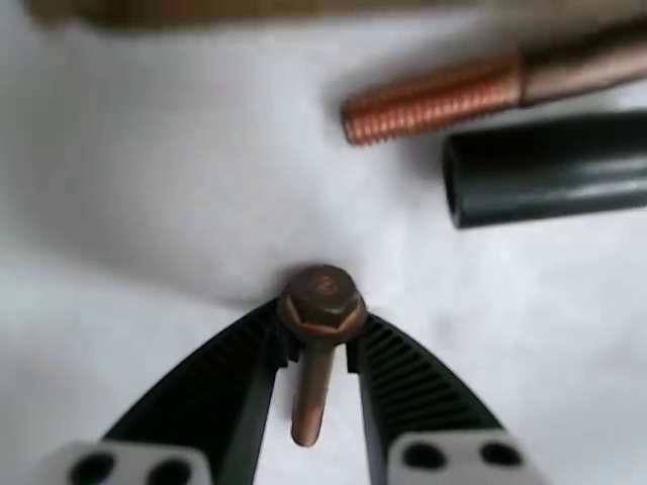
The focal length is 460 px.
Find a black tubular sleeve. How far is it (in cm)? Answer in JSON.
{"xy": [546, 167], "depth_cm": 8.1}
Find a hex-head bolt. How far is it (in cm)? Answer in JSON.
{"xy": [321, 301], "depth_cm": 10.8}
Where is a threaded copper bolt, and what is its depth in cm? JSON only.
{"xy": [435, 101], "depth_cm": 8.2}
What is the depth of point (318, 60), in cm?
8.7
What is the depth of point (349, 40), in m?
0.085
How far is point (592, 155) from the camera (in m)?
0.080
